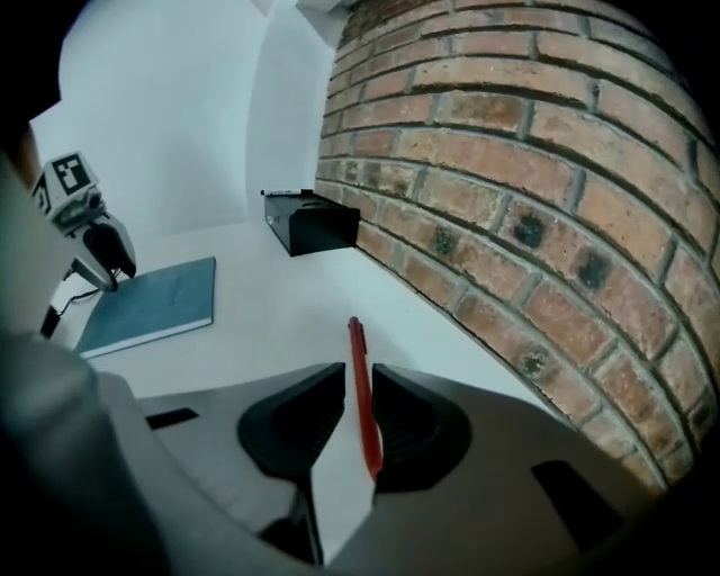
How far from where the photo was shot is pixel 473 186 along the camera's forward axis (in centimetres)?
16.0

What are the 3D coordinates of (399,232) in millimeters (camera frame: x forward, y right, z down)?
(263, 66, -81)

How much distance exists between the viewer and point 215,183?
0.320 m

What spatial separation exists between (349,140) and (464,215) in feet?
0.958

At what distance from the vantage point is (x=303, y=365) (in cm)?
14.0

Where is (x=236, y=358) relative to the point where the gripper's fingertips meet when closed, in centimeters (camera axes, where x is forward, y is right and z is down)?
(2.2, -10.5, 1.6)

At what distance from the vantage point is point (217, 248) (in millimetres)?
276

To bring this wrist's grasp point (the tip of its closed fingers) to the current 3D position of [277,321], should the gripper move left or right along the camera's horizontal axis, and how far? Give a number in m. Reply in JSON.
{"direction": "left", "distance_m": 0.082}

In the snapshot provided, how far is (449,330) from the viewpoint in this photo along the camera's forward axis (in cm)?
20.4

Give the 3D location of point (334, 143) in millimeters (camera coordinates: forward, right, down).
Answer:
(339, -58, -334)

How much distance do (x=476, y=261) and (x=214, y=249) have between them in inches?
17.02

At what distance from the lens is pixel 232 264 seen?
0.239m

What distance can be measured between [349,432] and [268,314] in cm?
14.3

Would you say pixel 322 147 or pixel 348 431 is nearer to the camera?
pixel 348 431

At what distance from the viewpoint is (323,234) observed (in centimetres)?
29.9

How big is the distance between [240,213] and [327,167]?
0.869ft

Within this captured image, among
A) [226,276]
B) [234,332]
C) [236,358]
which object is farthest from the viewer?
[226,276]

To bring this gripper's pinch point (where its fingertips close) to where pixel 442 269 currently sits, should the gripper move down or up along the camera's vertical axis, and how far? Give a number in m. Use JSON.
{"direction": "up", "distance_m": 0.071}

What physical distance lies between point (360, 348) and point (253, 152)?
0.509 meters

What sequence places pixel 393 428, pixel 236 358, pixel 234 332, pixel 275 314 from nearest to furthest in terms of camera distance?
pixel 393 428, pixel 236 358, pixel 234 332, pixel 275 314

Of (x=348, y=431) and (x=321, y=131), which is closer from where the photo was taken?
(x=348, y=431)

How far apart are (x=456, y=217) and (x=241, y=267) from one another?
316 millimetres

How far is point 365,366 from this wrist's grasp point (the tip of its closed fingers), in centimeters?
4.2

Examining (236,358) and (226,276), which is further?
(226,276)

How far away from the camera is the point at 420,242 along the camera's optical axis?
23.8cm

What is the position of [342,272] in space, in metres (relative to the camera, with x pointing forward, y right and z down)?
(0.271, -0.026, -0.016)

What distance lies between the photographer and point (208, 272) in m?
0.198
